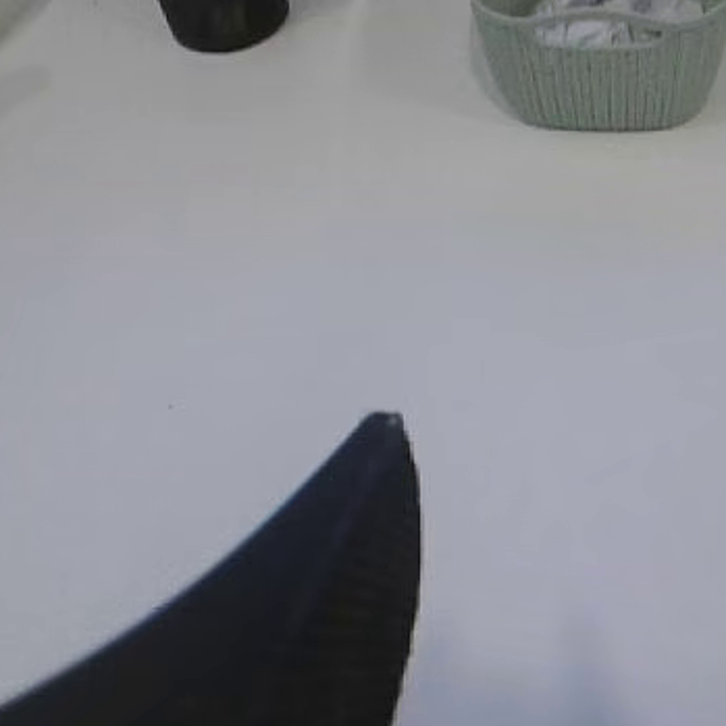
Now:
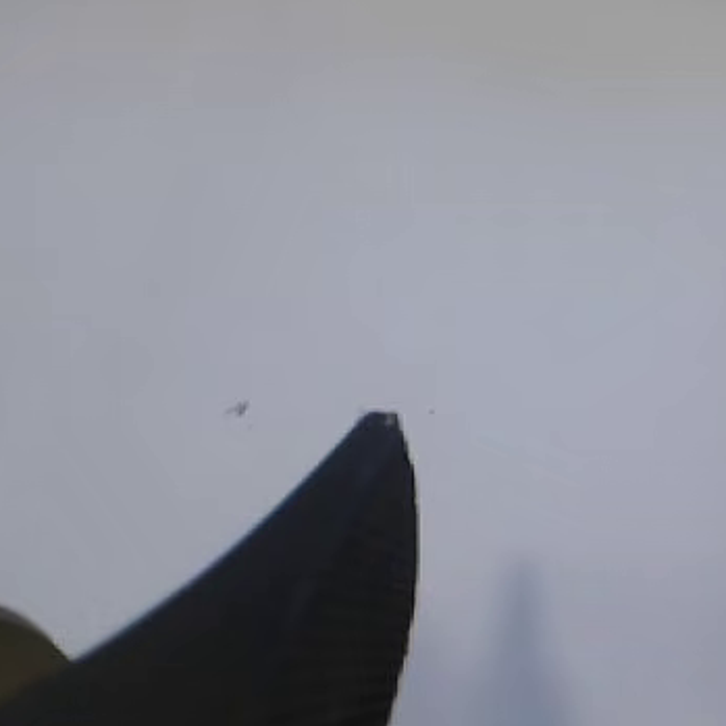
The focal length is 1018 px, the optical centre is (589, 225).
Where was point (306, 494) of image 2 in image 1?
on the gripper
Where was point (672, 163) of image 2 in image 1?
[706, 309]
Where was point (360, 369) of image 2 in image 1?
[463, 520]
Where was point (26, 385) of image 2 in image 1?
[207, 557]
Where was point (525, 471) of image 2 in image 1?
[601, 598]
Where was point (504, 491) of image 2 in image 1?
[586, 617]
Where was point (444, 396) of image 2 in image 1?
[531, 538]
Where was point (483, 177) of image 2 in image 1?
[549, 339]
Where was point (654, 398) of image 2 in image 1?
[703, 525]
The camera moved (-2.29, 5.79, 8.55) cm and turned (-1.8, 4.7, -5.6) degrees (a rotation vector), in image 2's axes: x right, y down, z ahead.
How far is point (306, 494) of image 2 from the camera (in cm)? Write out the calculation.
In image 1: it moves with the camera, so can't triangulate
Depth ≈ 9.6 cm
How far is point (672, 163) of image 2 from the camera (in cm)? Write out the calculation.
In image 1: (706, 309)
Lens distortion: small
Corrected for the turn = (706, 309) rotated by (1.8, -4.7, 5.6) degrees = (615, 283)
Parallax in y = 283 - 163 = 120 px
Pixels from centre = 283 - 225 = 58 px
Depth = (focal length × move down - pixels from centre × move ahead) / parallax = (1018 × 5.79 - 58 × 8.55) / 120 = (5894.22 - 495.9) / 120 = 5398.32 / 120 = 45.0 cm
